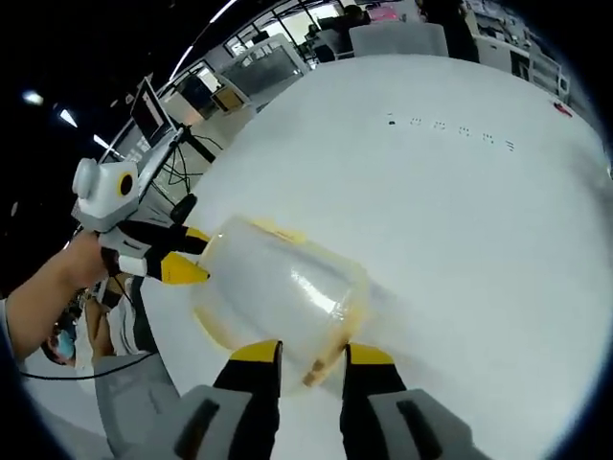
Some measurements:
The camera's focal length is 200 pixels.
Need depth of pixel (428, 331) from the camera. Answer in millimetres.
It's roughly 142mm from the lens.
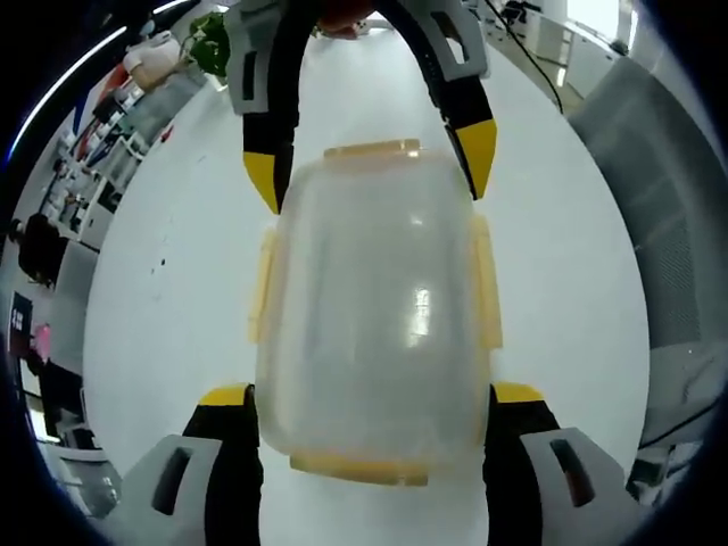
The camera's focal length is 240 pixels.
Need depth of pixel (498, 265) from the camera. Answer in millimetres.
It's roughly 169mm from the lens.
